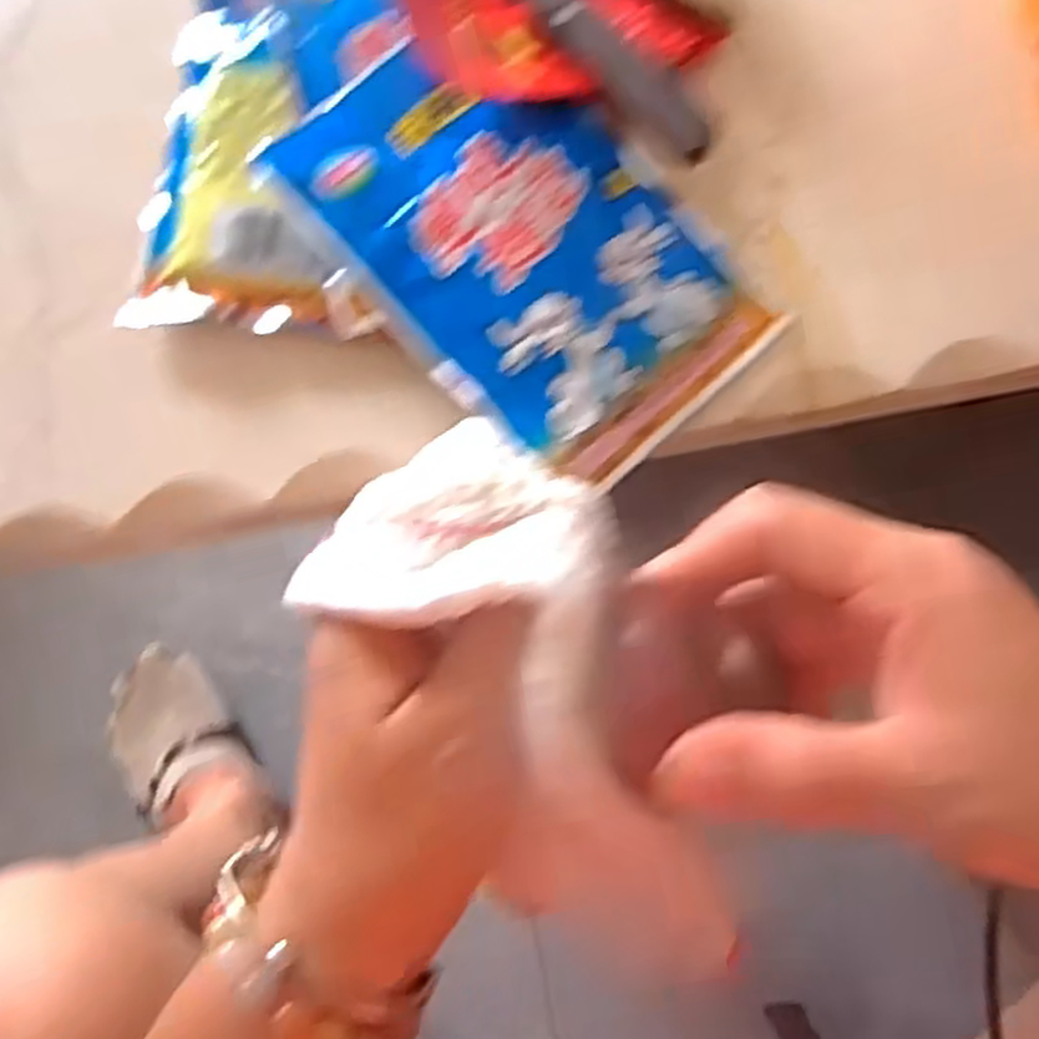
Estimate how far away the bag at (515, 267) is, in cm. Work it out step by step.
Edge pixels: (360, 75), (683, 421)
Physical size ≈ 14.5 cm
Apparent size = √((683 − 360)² + (421 − 75)²) = 473 px
Focal length ≈ 970 px
Distance = focal length × physical size ÷ apparent size = 970 × 14.5 ÷ 473 = 29.7 cm
